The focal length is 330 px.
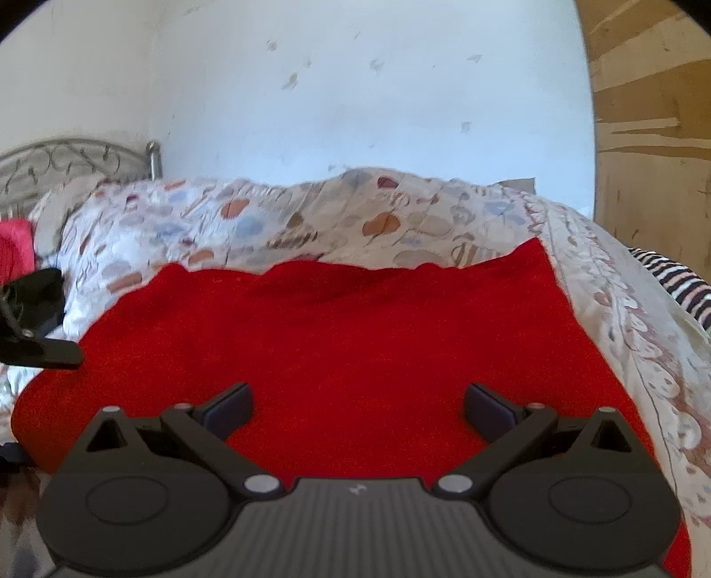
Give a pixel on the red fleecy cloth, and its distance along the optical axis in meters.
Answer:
[338, 347], 0.201 meters

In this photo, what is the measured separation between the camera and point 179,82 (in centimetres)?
134.5

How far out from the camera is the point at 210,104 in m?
1.382

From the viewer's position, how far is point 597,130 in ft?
3.288

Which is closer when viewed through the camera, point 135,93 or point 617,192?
point 617,192

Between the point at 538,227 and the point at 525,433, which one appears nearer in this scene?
the point at 525,433

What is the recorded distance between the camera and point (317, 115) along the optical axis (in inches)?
52.08

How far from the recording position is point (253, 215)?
573 millimetres

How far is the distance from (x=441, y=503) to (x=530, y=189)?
4.144ft

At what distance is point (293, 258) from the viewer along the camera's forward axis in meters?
0.457

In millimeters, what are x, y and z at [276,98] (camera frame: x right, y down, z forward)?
(-405, -1018, 1319)

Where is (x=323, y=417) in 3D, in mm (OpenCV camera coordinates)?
(-17, 51, 149)

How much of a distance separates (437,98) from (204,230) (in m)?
1.150

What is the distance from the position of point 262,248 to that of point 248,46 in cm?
148.0

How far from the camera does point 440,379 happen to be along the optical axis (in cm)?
17.0

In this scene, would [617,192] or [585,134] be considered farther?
[585,134]

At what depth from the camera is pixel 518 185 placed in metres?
1.049

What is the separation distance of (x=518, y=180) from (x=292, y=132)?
40.57 inches
